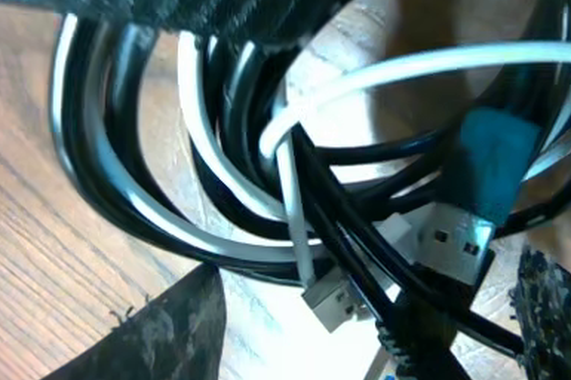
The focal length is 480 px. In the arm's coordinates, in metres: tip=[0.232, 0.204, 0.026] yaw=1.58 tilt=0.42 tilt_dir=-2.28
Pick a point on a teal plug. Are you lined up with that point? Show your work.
Teal plug: at (494, 153)
Where the gripper would land: (358, 310)
Error right in the image ≈ 0.024 m
Error up in the image ≈ 0.031 m
Image right, in the arm's axes = (cos(yaw), sin(yaw)) = (cos(1.58), sin(1.58)) = (-0.009, 1.000)
Image up, in the arm's axes = (-sin(yaw), cos(yaw)) = (-1.000, -0.009)
Move = error right × image right + error up × image up = 0.024 × (-0.009, 1.000) + 0.031 × (-1.000, -0.009) = (-0.031, 0.024) m
Target = tip + move = (0.232, 0.204) + (-0.031, 0.024) = (0.201, 0.228) m
Length of the move = √((-0.031)² + 0.024²) = 0.039 m
Lined up (within 0.02 m)? 0.039 ≥ 0.02, so no
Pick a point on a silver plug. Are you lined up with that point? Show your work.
Silver plug: at (444, 241)
Where the gripper would land: (358, 310)
Error right in the image ≈ 0.016 m
Error up in the image ≈ 0.015 m
Image right, in the arm's axes = (cos(yaw), sin(yaw)) = (cos(1.58), sin(1.58)) = (-0.009, 1.000)
Image up, in the arm's axes = (-sin(yaw), cos(yaw)) = (-1.000, -0.009)
Move = error right × image right + error up × image up = 0.016 × (-0.009, 1.000) + 0.015 × (-1.000, -0.009) = (-0.015, 0.016) m
Target = tip + move = (0.232, 0.204) + (-0.015, 0.016) = (0.217, 0.220) m
Length of the move = √((-0.015)² + 0.016²) = 0.022 m
Lined up (within 0.02 m)? 0.022 ≥ 0.02, so no
